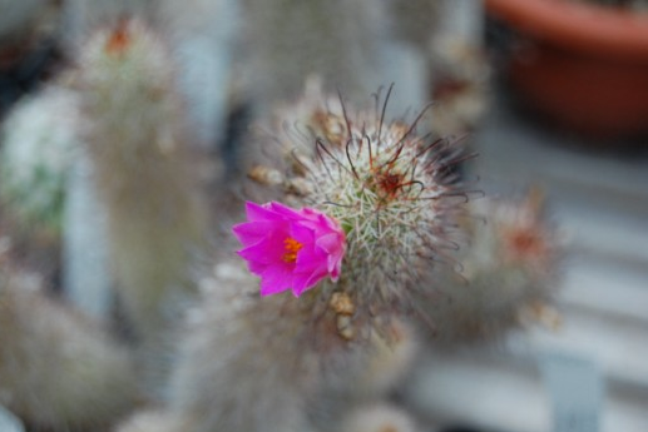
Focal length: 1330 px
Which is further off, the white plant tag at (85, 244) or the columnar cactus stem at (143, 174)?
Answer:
I'd go with the white plant tag.
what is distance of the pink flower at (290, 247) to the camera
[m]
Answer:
It's 0.309 m away.
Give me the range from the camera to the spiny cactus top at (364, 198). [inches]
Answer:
The camera is 12.6 in from the spiny cactus top at (364, 198).
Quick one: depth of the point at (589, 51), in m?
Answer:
Maybe 0.694 m.
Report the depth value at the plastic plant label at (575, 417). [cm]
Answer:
Depth: 45.8 cm.
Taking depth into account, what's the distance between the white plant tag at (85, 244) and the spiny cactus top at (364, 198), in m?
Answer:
Estimated: 0.227 m.
